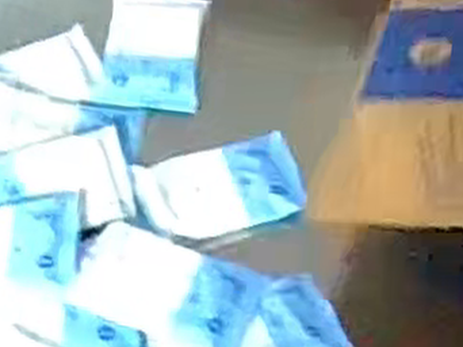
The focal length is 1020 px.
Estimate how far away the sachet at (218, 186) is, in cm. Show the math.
Opposite edges: (137, 211), (300, 171)
True size ≈ 13.3 cm
Size in pixels = √((300 - 137)² + (211 - 171)²) = 168 px
Distance = focal length × true size / size in pixels = 1020 × 13.3 / 168 = 80.8 cm
